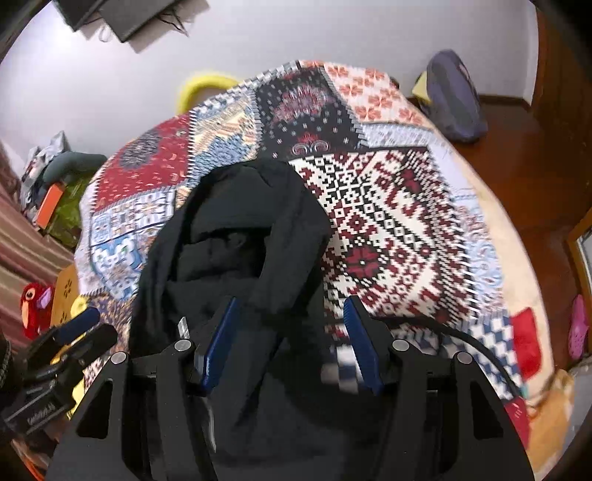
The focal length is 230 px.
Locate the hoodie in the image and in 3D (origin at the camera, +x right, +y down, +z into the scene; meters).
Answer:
(236, 237), at (-0.044, -0.006, 0.192)

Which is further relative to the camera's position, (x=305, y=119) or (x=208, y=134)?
(x=208, y=134)

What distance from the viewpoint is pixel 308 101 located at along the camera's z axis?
283 mm

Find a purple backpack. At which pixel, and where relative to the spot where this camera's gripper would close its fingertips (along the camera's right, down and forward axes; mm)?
[453,96], offset (734, -701, 524)

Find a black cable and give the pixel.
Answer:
[477, 344]

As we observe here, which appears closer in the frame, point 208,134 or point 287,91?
point 287,91

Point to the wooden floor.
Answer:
(518, 155)

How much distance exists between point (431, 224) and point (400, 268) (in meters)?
0.061

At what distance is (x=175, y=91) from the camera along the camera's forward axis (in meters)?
0.860

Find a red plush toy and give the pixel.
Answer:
(33,309)

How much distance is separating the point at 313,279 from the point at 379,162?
156 mm

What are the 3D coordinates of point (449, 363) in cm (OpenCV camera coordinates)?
(6.1, 4.5, 6.1)

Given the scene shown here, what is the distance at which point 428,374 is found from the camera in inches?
2.36

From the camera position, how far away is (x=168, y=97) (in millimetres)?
881

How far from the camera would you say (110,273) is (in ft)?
1.119

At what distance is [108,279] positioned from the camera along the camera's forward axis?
1.141ft

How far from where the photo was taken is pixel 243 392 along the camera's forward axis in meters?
0.144

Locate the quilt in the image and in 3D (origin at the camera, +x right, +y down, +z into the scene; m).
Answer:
(392,222), at (0.109, -0.023, 0.223)

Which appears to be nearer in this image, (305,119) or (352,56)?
(305,119)

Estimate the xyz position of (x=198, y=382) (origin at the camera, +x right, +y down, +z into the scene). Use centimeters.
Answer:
(-3.0, 4.6, 6.2)

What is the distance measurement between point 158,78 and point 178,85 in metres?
0.120

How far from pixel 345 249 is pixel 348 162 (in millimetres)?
98

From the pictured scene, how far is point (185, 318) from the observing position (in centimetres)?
17.0
